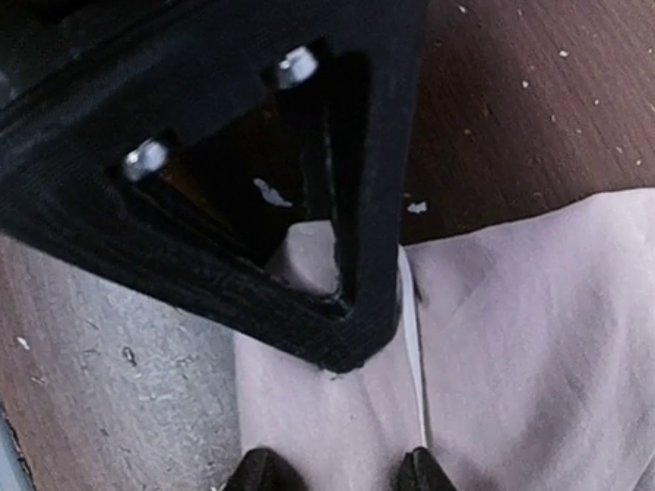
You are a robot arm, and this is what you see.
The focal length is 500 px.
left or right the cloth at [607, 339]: right
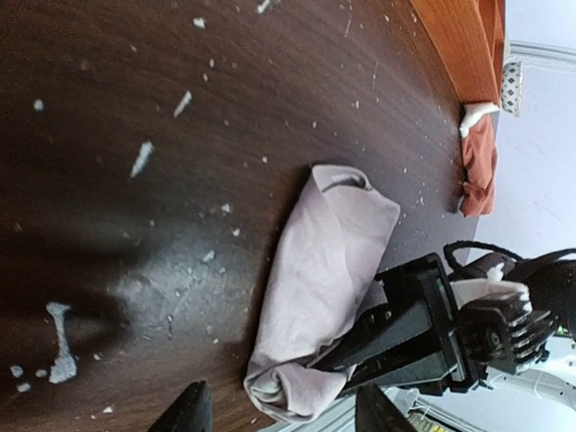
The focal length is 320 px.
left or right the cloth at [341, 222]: right
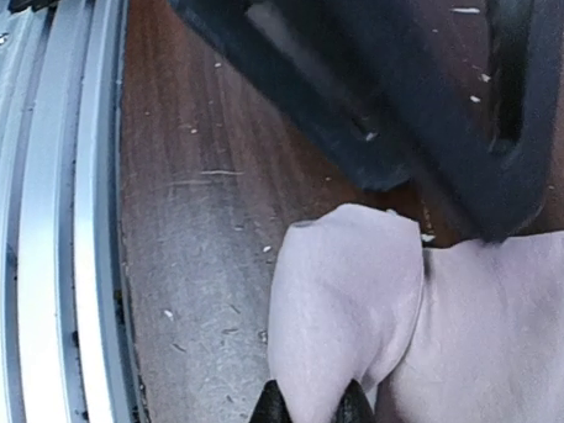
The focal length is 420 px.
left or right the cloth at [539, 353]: right
